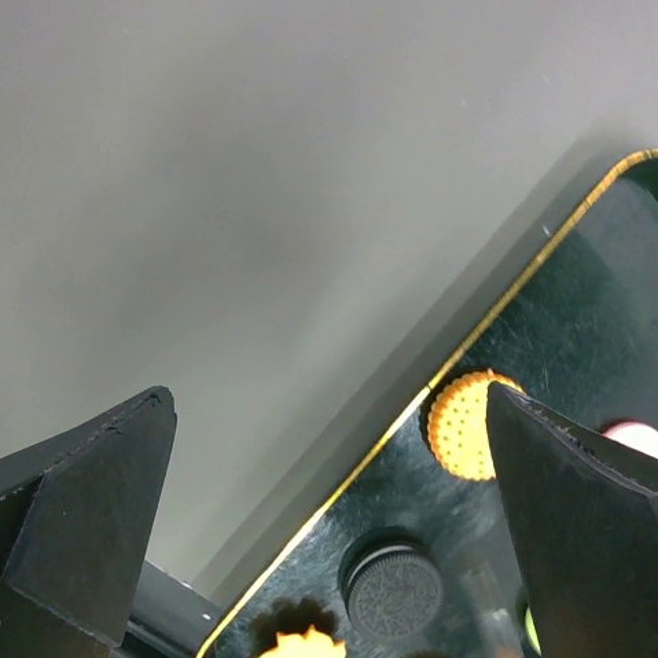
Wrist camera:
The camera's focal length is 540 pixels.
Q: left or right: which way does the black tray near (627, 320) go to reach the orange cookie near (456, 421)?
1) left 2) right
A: 1)
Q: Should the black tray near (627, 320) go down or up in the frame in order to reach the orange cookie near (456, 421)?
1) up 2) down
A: 2)
